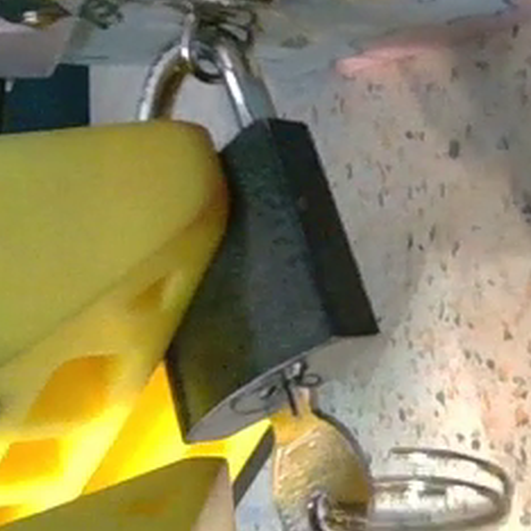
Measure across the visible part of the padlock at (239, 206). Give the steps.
Actual span ≈ 4.7 cm
Endpoints: (195, 18), (285, 402)
Apparent span = sqrt((285 - 195)^2 + (402 - 18)^2) = 394 px
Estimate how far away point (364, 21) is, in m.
0.122
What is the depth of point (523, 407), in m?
0.126
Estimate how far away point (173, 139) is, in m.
0.105
